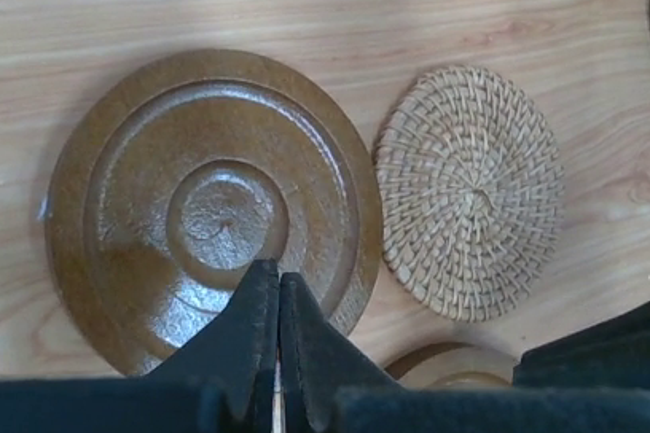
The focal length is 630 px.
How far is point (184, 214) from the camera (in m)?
0.188
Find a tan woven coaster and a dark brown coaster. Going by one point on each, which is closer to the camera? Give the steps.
Tan woven coaster: at (470, 175), depth: about 24.8 cm
Dark brown coaster: at (215, 163), depth: about 19.3 cm
Depths: 19.3 < 24.8
Closer to the camera: dark brown coaster
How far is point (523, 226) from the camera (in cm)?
26.0
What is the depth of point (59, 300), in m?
0.178
